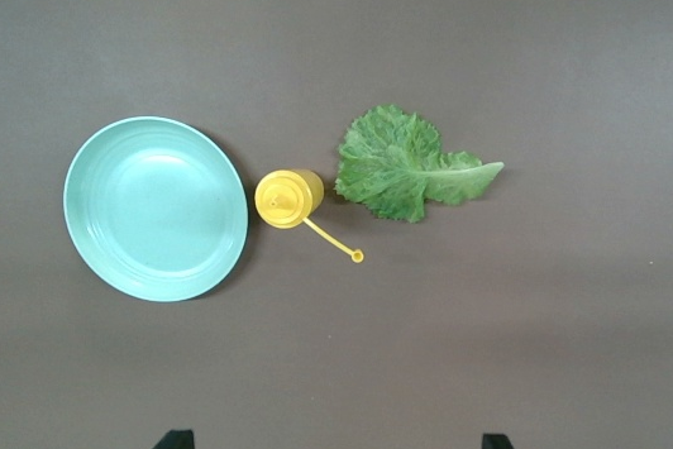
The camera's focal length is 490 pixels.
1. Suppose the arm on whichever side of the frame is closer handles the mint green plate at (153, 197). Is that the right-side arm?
No
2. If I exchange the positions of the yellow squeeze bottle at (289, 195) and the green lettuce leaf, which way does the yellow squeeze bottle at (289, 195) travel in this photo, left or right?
Right
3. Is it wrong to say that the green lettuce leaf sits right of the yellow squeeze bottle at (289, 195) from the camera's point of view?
No
